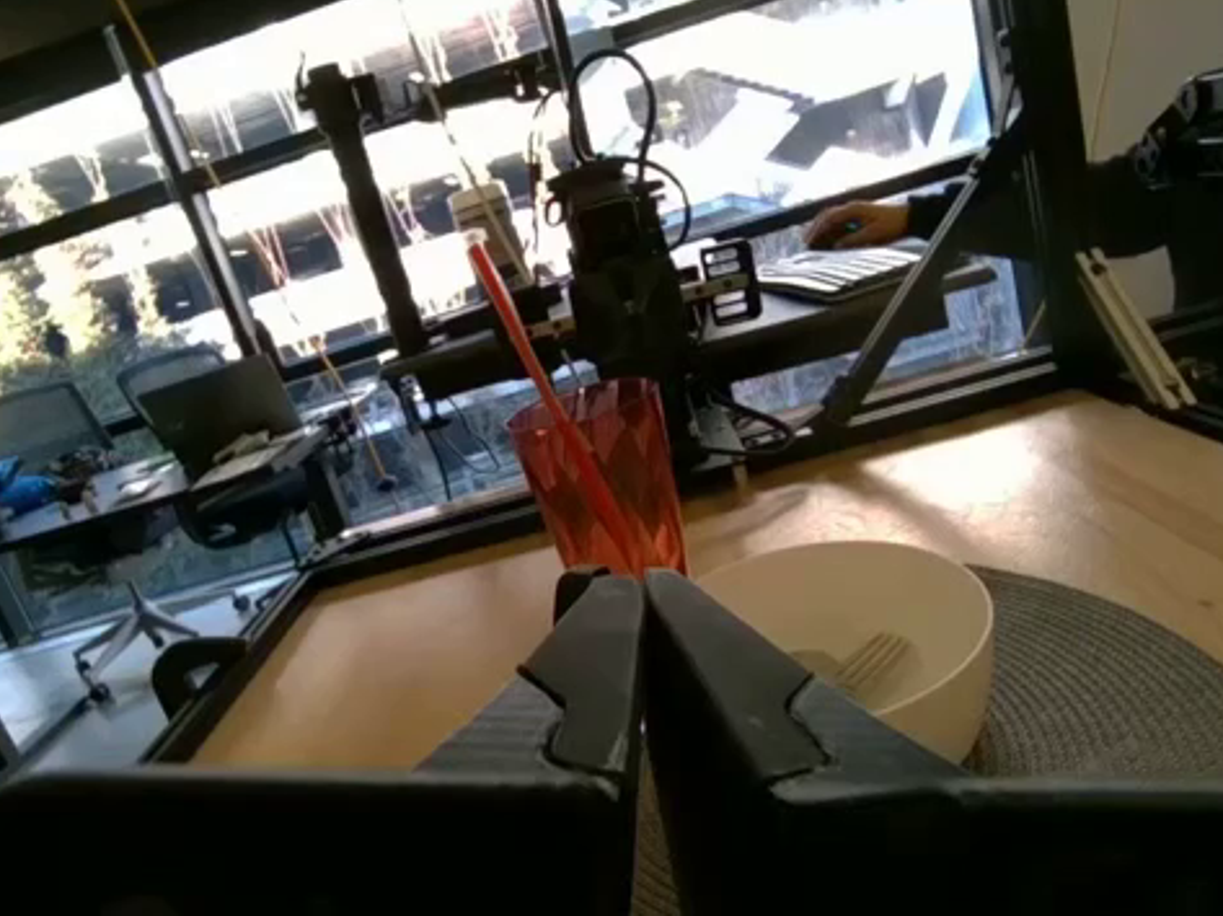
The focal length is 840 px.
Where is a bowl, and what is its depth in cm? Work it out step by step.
Pixel: (823, 593)
Endpoints: (835, 662), (914, 550)
Apparent span = sqrt((914 - 835)^2 + (662 - 550)^2) = 137 px
Actual span: about 7.2 cm
Distance = focal length * actual span / apparent span = 840 * 7.2 / 137 = 44.1 cm
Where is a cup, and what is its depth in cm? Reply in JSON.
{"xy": [616, 412], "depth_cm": 50.4}
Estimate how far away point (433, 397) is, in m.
1.192
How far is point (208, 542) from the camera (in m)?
2.834
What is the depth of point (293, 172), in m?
3.177
